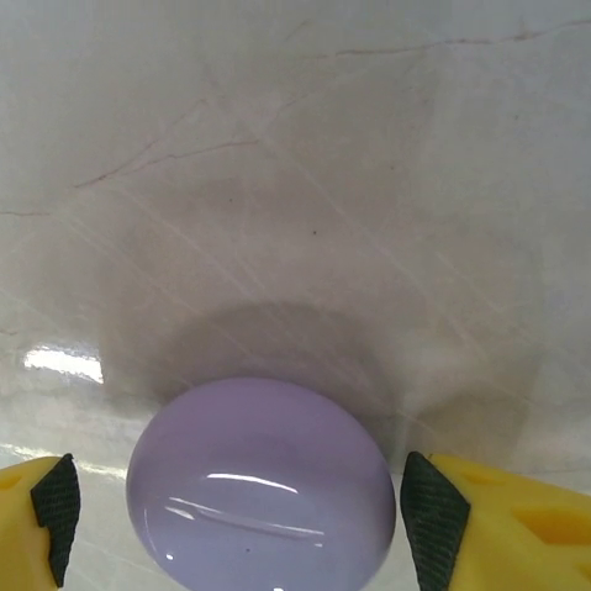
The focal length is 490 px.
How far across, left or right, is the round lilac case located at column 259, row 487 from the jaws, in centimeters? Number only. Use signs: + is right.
+0.3

